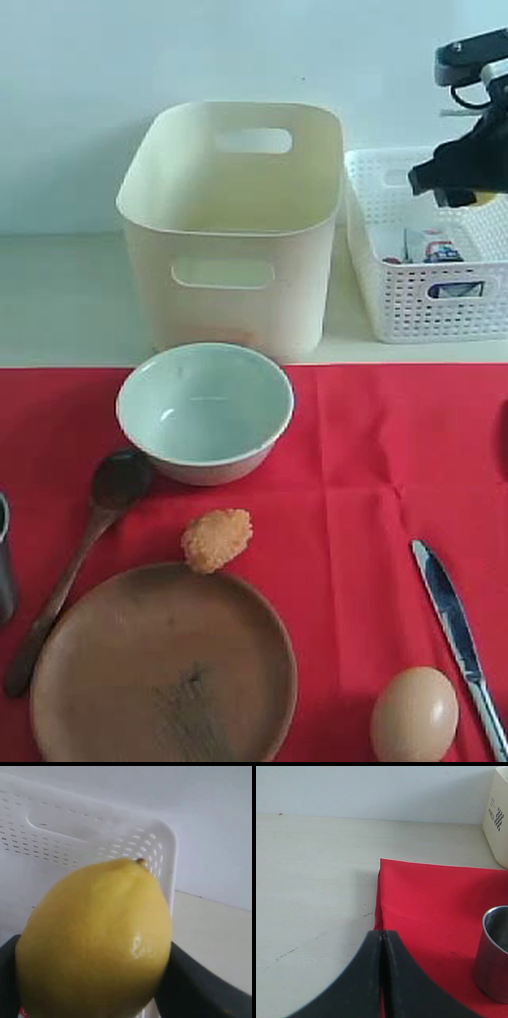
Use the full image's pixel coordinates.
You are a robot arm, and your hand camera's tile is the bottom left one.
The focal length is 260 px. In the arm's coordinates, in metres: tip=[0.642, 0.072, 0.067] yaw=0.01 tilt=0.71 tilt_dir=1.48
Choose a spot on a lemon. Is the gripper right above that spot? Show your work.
Lemon: at (94, 939)
Spot straight below the gripper: (91, 954)
Error right in the picture ~ -0.004 m
Error up in the picture ~ 0.001 m
Picture right, in the arm's axes = (cos(yaw), sin(yaw)) = (cos(0.01), sin(0.01)) = (1.000, 0.010)
Picture up, in the arm's axes = (-sin(yaw), cos(yaw)) = (-0.010, 1.000)
Move = error right * picture right + error up * picture up = -0.004 * (1.000, 0.010) + 0.001 * (-0.010, 1.000) = (-0.004, 0.001) m
Target = tip + move = (0.642, 0.072) + (-0.004, 0.001) = (0.638, 0.073) m
Distance to move = sqrt((-0.004)**2 + 0.001**2) = 0.004 m
Lined up (within 0.02 m)? 0.004 < 0.02, so yes
